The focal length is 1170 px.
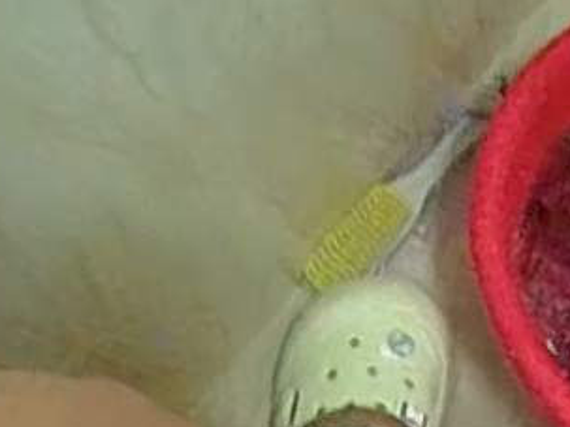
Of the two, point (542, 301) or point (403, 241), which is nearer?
point (542, 301)

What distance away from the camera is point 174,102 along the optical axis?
0.529 meters

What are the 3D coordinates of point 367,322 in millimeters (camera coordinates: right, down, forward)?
(52, 68, 732)

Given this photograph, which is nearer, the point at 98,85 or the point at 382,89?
the point at 98,85

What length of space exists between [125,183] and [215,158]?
0.077 meters

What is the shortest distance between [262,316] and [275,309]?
0.012m

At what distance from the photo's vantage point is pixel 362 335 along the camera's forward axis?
73.0 cm

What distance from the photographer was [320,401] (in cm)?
71.7

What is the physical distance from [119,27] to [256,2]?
102 mm

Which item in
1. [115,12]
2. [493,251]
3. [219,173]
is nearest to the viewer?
[115,12]

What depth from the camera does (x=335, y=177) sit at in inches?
29.67

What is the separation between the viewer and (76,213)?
515mm

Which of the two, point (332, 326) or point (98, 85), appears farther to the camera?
point (332, 326)

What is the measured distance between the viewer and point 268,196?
0.684 meters

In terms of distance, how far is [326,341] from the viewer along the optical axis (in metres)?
0.733

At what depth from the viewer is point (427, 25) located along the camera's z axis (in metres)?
0.742

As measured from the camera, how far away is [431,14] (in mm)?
735

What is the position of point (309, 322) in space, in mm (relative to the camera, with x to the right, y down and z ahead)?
(16, 70, 753)

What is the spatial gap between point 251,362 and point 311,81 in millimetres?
218

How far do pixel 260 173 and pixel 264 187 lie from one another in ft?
0.054

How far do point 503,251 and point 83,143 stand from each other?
1.027ft

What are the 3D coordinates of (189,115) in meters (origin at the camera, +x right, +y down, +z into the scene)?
(-0.043, -0.044, 0.550)

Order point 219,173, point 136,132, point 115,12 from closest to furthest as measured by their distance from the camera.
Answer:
1. point 115,12
2. point 136,132
3. point 219,173
